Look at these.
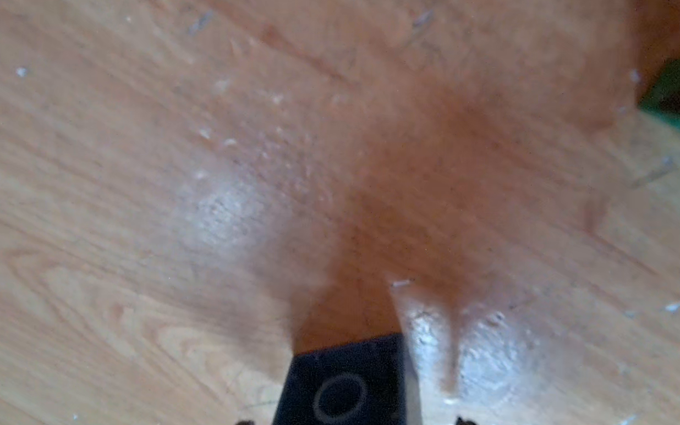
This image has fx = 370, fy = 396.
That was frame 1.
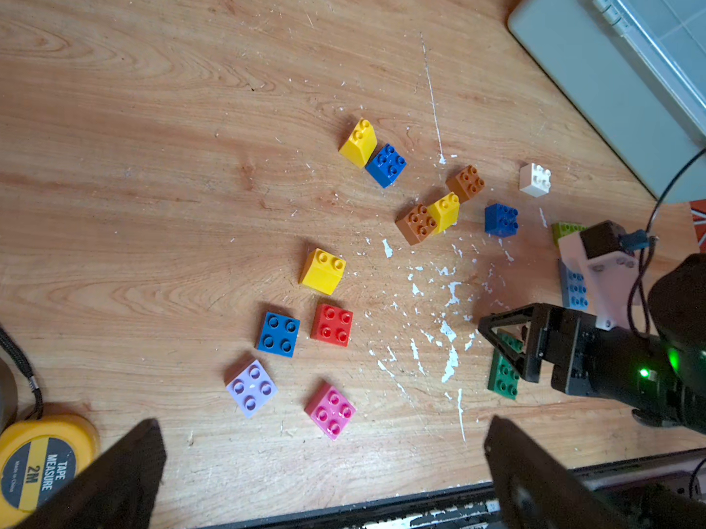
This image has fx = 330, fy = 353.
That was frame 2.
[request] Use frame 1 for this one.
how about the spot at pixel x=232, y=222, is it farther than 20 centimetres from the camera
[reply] no
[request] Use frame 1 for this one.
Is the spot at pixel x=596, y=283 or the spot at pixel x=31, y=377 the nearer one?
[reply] the spot at pixel x=596, y=283
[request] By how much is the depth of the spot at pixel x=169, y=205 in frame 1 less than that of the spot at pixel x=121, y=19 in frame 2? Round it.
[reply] 19 centimetres
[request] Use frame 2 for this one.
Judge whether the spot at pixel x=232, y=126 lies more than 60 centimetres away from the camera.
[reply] no
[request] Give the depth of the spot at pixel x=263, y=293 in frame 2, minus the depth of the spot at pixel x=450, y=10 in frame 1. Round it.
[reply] 23 centimetres
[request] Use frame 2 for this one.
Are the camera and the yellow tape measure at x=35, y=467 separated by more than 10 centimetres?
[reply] yes
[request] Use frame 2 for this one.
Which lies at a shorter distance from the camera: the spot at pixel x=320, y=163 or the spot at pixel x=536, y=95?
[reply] the spot at pixel x=320, y=163
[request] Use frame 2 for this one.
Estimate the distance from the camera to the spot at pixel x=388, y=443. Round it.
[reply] approx. 33 centimetres
